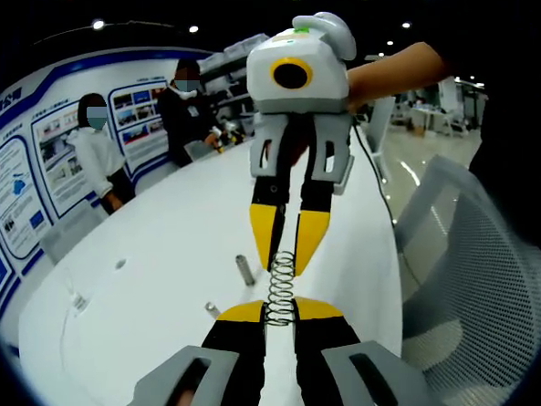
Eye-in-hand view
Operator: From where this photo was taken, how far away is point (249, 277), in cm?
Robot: 27.4 centimetres
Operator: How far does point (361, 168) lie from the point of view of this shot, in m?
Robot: 0.597 metres
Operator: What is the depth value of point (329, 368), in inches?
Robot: 1.7 inches
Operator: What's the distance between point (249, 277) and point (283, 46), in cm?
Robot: 28.1 centimetres
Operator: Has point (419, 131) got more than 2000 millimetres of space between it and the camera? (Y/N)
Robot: Y
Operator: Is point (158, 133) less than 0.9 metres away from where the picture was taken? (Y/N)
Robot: N
